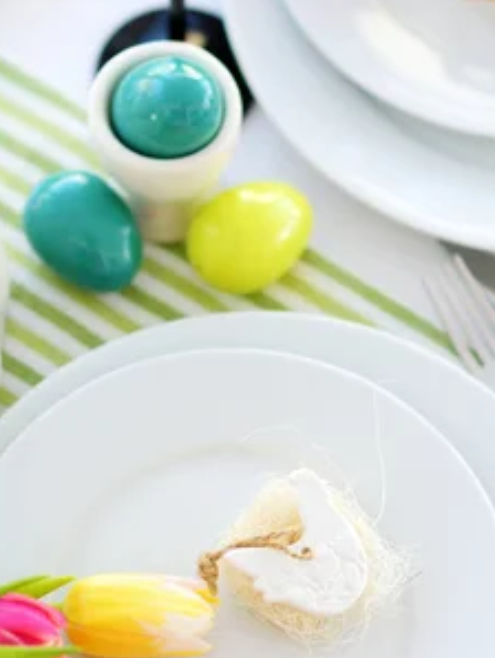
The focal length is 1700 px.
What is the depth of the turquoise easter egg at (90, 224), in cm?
96.7
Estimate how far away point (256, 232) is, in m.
0.969
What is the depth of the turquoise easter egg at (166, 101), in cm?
93.4
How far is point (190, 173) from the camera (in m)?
0.947
